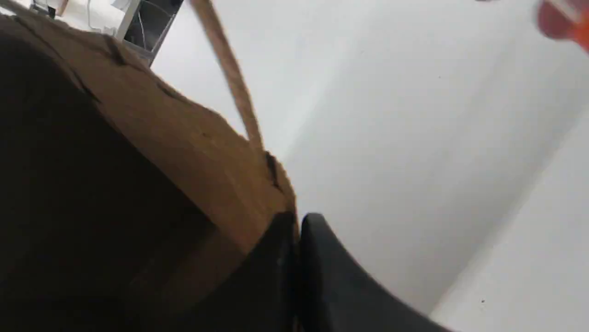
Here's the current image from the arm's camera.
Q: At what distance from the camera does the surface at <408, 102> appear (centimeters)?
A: 39.1 cm.
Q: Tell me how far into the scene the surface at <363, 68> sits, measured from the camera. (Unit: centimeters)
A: 44.7 cm.
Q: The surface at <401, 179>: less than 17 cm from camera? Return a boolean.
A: False
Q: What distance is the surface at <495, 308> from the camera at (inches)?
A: 11.4 in.
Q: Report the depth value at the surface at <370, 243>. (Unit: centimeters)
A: 37.8 cm.
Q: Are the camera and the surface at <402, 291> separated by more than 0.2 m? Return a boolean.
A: True
